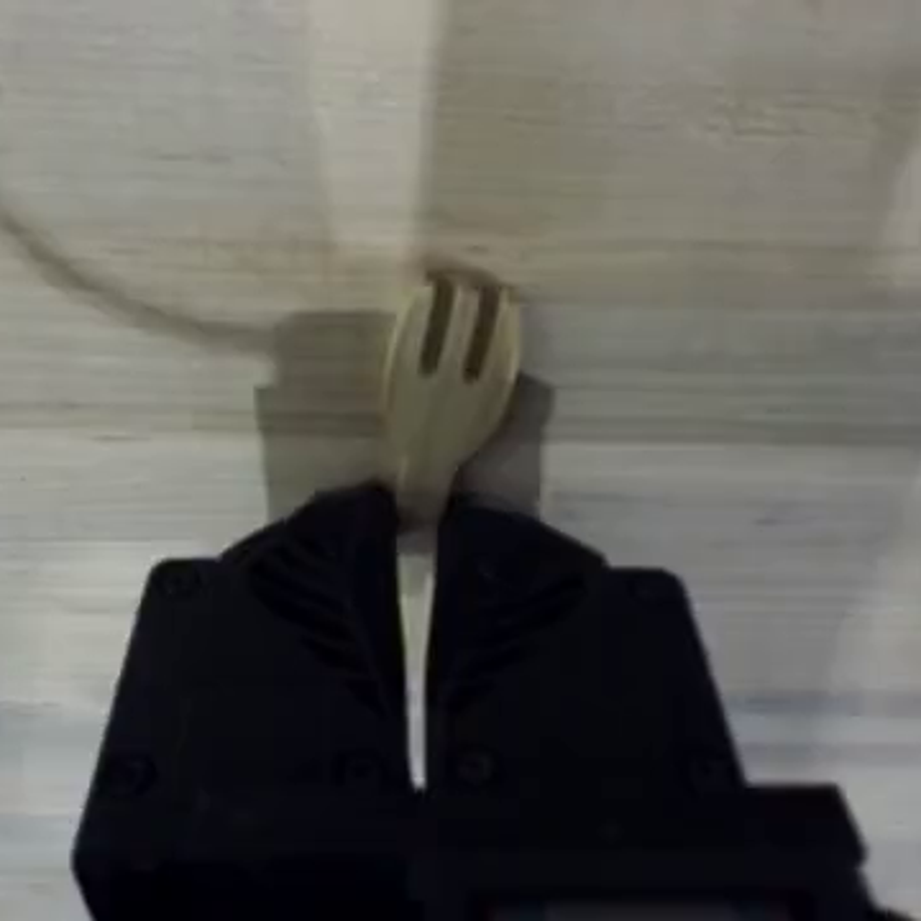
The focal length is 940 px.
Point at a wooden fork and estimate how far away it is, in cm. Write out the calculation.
Location: (456, 333)
Edges: (384, 392), (504, 407)
Apparent span = sqrt((504 - 384)^2 + (407 - 392)^2) = 121 px
Actual span ≈ 2.4 cm
Depth = focal length * actual span / apparent span = 940 * 2.4 / 121 = 18.6 cm
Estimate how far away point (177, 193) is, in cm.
16.7
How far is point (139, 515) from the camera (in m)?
0.213
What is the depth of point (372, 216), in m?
0.169
